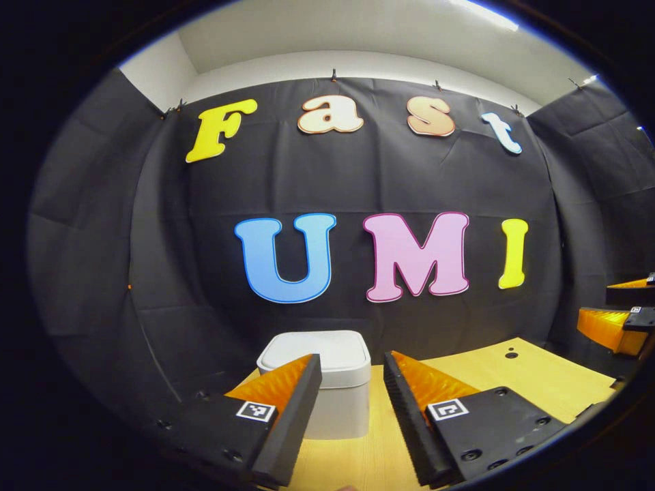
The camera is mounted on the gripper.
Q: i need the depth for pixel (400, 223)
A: ~65.0 centimeters
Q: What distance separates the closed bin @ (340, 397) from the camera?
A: ~30.4 centimeters
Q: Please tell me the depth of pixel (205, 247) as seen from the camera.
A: ~68.6 centimeters
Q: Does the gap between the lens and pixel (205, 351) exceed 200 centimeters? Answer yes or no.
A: no
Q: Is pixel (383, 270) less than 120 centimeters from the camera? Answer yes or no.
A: yes
